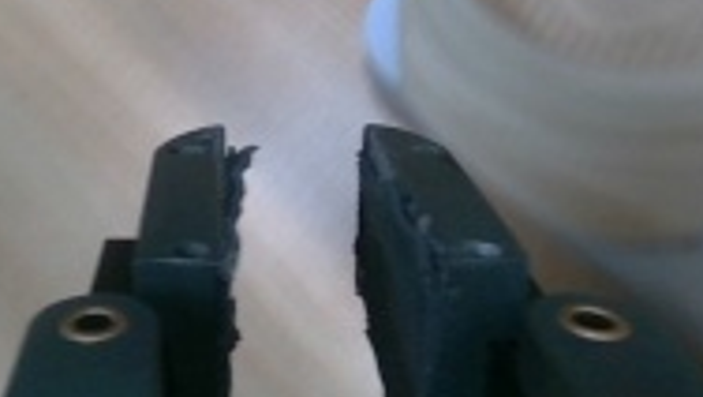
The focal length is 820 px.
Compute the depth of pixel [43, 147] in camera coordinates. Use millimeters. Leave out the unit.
207
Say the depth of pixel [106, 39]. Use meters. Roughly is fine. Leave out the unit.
0.22
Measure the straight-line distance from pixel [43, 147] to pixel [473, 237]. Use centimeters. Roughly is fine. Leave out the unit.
16
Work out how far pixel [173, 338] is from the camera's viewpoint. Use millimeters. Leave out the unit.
73
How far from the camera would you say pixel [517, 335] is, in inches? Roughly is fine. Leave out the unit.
3
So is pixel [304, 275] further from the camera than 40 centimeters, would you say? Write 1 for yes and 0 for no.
0
